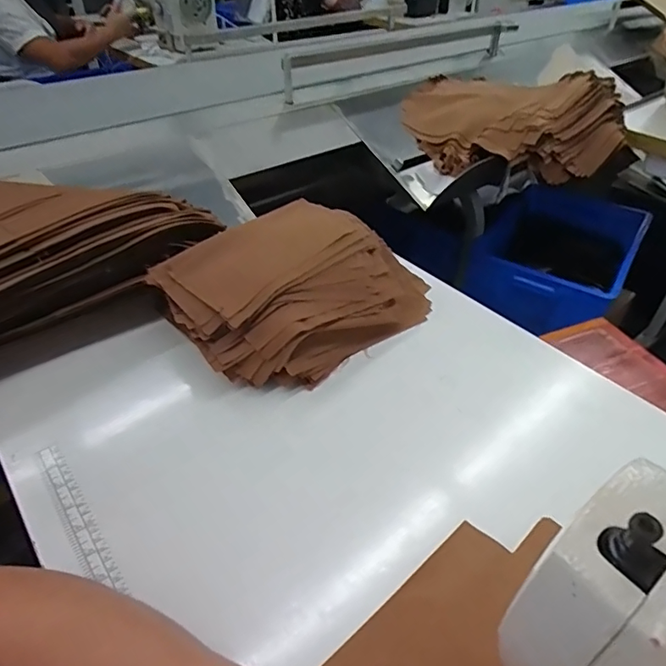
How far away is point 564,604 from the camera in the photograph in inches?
7.14

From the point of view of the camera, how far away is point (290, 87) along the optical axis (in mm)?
1094

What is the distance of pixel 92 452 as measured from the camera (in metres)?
0.464

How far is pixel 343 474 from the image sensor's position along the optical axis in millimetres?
514

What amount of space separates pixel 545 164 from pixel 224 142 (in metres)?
0.652

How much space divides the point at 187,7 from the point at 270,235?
142.4cm

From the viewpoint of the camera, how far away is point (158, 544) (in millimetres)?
466

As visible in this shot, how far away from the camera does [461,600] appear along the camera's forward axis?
0.359m

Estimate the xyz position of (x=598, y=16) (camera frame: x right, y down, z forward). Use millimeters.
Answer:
(912, -1087, 1728)

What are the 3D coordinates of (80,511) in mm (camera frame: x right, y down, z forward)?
(-210, 148, 418)

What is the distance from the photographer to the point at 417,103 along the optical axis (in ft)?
3.892

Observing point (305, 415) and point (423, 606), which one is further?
point (305, 415)

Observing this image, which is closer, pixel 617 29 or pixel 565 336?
pixel 565 336

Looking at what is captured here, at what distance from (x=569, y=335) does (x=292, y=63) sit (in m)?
0.805

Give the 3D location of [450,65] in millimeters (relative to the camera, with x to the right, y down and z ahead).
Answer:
(321, -730, 1375)

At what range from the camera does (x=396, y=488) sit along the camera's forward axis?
1.719ft

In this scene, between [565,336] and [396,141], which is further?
[396,141]

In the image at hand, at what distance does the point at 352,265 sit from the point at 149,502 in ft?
1.059

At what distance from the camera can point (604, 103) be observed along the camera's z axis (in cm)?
104.3

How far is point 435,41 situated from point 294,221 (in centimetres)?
98.2

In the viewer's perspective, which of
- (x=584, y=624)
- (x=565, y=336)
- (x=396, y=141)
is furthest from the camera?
(x=396, y=141)

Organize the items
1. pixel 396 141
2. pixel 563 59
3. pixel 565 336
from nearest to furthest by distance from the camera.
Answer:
pixel 565 336
pixel 396 141
pixel 563 59

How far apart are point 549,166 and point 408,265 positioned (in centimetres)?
52.4
